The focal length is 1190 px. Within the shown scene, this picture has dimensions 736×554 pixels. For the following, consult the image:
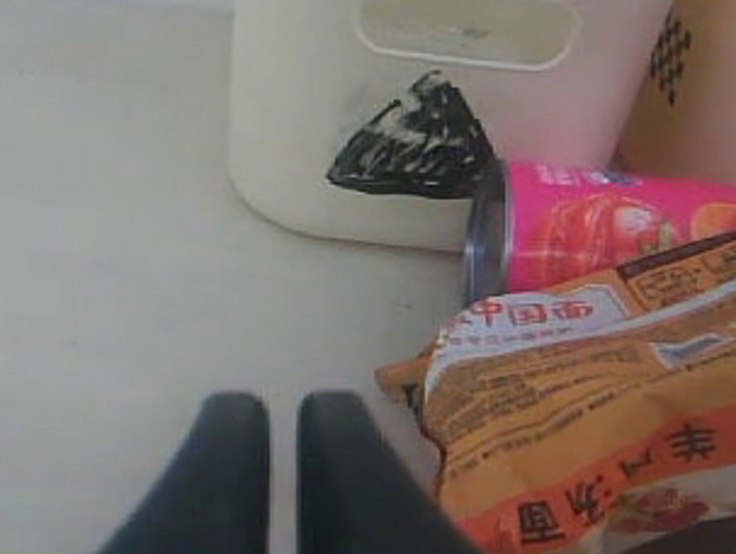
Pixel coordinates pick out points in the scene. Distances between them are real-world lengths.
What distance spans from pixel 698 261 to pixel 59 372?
0.686ft

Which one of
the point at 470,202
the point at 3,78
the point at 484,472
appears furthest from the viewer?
the point at 3,78

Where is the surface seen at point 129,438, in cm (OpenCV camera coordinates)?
(-7.6, 5.2, 38.2)

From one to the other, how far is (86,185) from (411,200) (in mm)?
140

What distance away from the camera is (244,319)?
44.0cm

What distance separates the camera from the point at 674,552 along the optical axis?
0.375 metres

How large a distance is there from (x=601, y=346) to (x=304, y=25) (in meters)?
0.178

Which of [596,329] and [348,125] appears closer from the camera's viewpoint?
[596,329]

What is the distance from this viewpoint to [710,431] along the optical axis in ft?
0.945

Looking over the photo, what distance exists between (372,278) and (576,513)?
200mm

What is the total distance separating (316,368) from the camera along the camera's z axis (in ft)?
1.392

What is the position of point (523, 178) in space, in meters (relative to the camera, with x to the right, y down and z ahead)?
(0.054, -0.034, 0.419)

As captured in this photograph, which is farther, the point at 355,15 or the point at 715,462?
the point at 355,15

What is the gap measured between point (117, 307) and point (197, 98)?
0.173m

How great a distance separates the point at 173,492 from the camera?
92mm

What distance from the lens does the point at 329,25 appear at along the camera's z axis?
1.382ft

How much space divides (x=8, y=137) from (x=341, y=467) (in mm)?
459

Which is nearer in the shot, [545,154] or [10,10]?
[545,154]

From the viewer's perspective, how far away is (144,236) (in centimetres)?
47.4

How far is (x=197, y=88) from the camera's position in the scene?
587 mm

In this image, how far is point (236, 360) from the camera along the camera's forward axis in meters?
0.420

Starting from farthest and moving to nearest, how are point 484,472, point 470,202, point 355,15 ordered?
point 470,202, point 355,15, point 484,472

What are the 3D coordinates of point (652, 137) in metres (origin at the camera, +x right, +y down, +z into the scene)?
(0.122, -0.060, 0.521)
